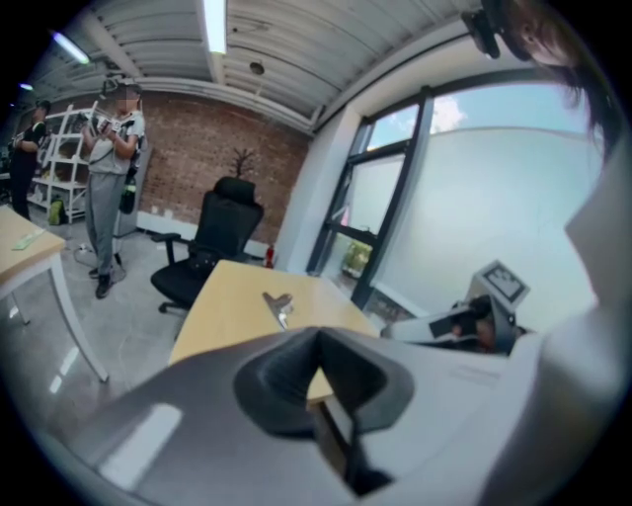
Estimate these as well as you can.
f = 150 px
1. Which is at a greater distance from the camera, the black office chair at (x=212, y=242) or the clip at (x=279, y=305)?
black office chair
2. How far into the scene is pixel (x=408, y=203), counting from the camera? In inches, please.
38.2
3. Quick one: pixel (x=189, y=254) nearer the lens than pixel (x=351, y=142)? True or false?
True
4. camera distance: pixel (x=277, y=254) less than pixel (x=237, y=239)? True or false?
False
